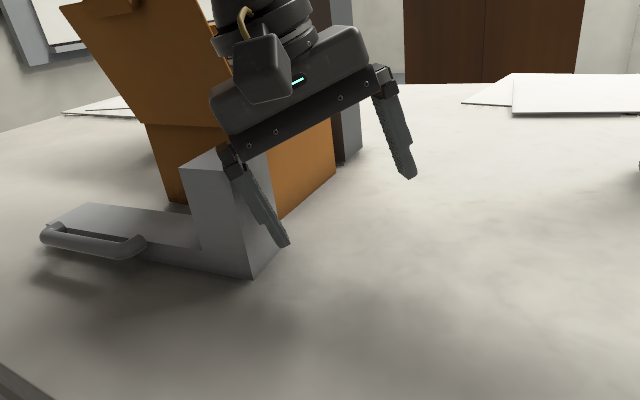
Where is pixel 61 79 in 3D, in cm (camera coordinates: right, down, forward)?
(-201.6, -94.0, 315.2)

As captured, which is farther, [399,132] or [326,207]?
[326,207]

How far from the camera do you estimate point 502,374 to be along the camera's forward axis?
0.245m

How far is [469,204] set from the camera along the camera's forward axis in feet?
1.425

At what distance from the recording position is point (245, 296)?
341 millimetres

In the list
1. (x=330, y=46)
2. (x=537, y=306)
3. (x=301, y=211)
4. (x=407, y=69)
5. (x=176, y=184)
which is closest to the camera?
(x=330, y=46)

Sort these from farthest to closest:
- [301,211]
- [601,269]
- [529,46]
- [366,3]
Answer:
[366,3] > [529,46] > [301,211] > [601,269]

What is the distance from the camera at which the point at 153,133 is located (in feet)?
1.613

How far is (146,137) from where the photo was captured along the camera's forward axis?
2.805 ft

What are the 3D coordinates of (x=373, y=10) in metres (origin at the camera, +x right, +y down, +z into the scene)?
(0.656, -2.324, 4.957)

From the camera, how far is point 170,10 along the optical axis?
0.333 metres

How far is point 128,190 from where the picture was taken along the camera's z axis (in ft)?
1.946

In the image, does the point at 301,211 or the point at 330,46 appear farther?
the point at 301,211

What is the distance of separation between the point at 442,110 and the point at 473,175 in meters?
0.307

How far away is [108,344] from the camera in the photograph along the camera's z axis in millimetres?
309

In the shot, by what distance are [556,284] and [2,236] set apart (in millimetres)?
610

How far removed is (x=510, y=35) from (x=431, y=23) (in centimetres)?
41.0

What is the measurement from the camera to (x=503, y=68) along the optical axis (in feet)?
6.973

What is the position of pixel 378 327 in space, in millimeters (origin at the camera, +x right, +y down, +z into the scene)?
(42, 92, 291)

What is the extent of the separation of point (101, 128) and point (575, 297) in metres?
1.027

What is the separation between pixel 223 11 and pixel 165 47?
16.2cm

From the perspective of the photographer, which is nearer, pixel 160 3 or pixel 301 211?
pixel 160 3

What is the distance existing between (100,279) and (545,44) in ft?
7.342
